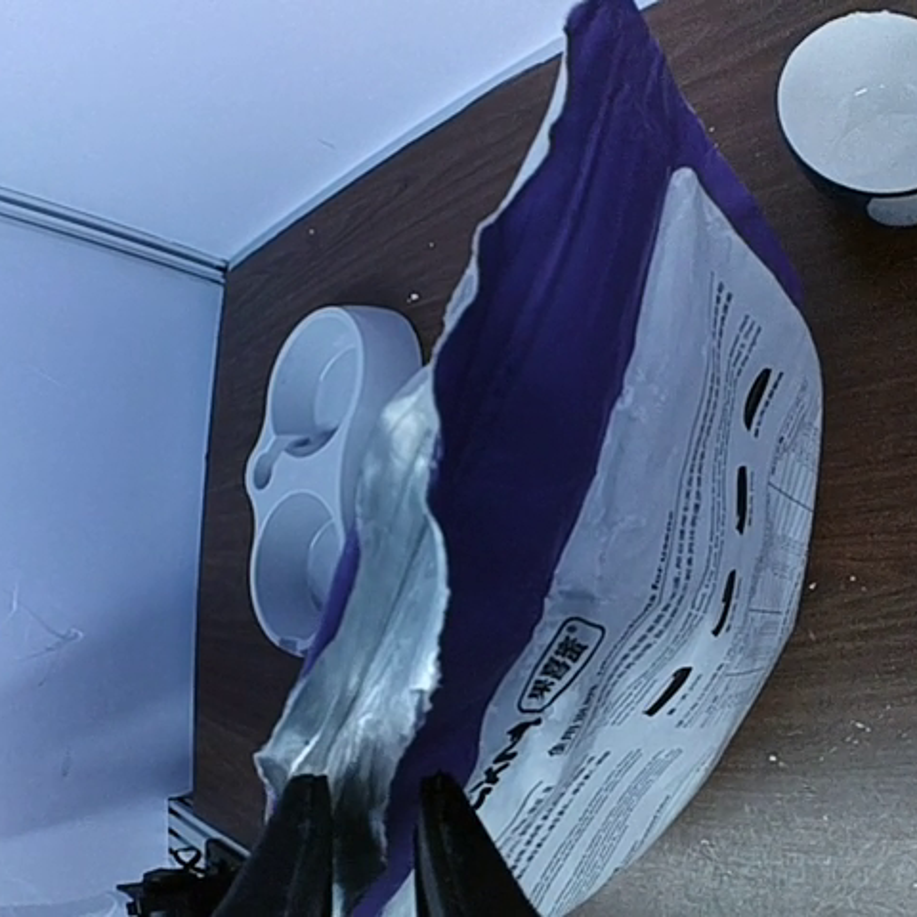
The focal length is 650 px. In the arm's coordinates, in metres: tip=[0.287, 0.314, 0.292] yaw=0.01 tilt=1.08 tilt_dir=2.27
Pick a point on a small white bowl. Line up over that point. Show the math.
Small white bowl: at (874, 85)
Spot straight below the gripper: (373, 800)
Offset right in the image ≈ 0.136 m
Offset up in the image ≈ 0.279 m
Image right, in the arm's axes = (cos(yaw), sin(yaw)) = (cos(0.01), sin(0.01)) = (1.000, 0.010)
Image up, in the arm's axes = (-sin(yaw), cos(yaw)) = (-0.010, 1.000)
Move = offset right × image right + offset up × image up = 0.136 × (1.000, 0.010) + 0.279 × (-0.010, 1.000) = (0.133, 0.280) m
Goal = tip + move = (0.287, 0.314) + (0.133, 0.280) = (0.420, 0.594) m
Length of the move = √(0.133² + 0.280²) = 0.310 m
Lined up already (within 0.02 m)? 0.310 ≥ 0.02, so no
